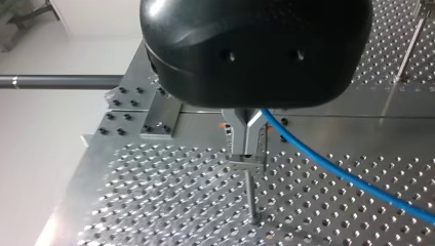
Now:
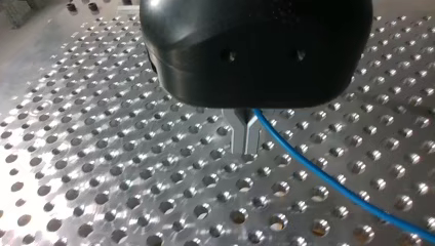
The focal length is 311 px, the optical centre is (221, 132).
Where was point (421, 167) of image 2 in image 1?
out of view
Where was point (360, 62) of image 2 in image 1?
[316, 203]
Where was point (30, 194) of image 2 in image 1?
out of view
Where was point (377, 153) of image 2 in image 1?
out of view
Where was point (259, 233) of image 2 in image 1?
out of view
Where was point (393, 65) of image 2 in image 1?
[336, 207]
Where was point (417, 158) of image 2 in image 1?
out of view
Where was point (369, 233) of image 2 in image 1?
out of view
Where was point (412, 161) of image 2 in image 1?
out of view
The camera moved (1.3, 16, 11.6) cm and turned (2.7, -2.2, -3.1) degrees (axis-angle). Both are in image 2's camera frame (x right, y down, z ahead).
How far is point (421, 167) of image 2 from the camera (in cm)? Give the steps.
Match in image 1: out of view, so can't triangulate
Depth by eye ≈ 17.2 cm
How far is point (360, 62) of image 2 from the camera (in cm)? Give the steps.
Match in image 1: (316, 203)
Lens distortion: small
With the camera's turn undone = (316, 203) rotated by (-2.7, 2.2, 3.1) degrees = (326, 225)
Parallax in y = 225 − 62 = 163 px
Pixels from centre = 225 − 132 = 93 px
Depth = (focal length × move down − pixels from centre × move ahead) / parallax = (311 × 16 − 93 × 11.6) / 163 = (4976 − 1078.8) / 163 = 3897.2 / 163 = 23.9 cm
